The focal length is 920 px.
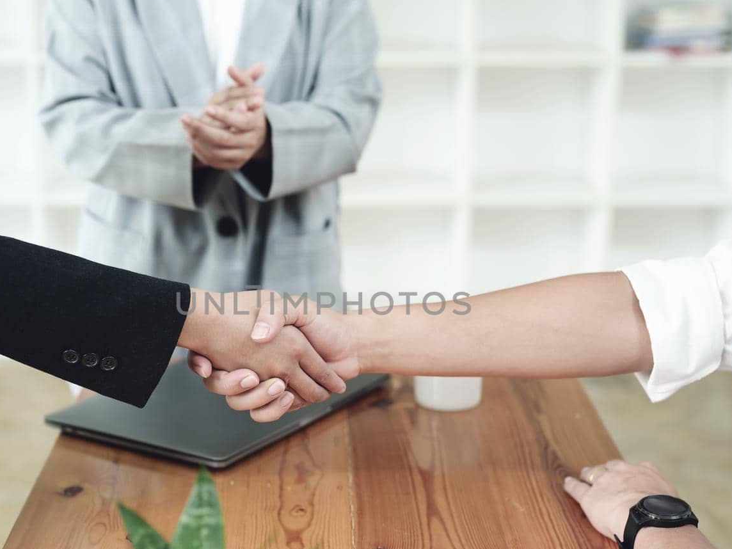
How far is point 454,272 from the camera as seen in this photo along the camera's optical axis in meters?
3.31

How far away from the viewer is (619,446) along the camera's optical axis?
9.45ft

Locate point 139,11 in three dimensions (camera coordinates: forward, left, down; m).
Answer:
(1.68, 0.42, -0.48)

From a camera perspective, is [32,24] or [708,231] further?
[708,231]

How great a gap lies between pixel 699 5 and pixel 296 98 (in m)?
2.09

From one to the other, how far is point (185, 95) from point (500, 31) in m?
1.97

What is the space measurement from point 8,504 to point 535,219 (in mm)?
2152

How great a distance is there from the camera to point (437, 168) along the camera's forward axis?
348 centimetres

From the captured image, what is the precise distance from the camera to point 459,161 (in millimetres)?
3182

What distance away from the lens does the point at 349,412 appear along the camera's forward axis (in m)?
1.28

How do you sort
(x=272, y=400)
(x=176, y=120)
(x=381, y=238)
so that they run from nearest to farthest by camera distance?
(x=272, y=400) < (x=176, y=120) < (x=381, y=238)

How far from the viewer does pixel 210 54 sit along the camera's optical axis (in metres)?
1.75

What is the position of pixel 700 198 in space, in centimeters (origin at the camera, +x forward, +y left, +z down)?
(326, -116, -26)

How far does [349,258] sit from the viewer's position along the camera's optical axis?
3.52 metres

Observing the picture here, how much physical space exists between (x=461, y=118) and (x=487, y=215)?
1.71ft

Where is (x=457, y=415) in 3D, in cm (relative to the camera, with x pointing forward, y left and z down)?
(128, -13, 20)

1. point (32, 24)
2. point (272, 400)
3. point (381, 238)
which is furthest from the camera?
point (381, 238)

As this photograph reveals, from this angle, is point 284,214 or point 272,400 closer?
point 272,400

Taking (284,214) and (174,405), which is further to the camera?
(284,214)

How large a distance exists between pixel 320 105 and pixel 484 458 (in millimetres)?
808

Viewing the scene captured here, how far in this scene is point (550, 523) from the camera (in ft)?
3.24

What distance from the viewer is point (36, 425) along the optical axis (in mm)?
2931

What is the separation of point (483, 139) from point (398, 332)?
2302mm
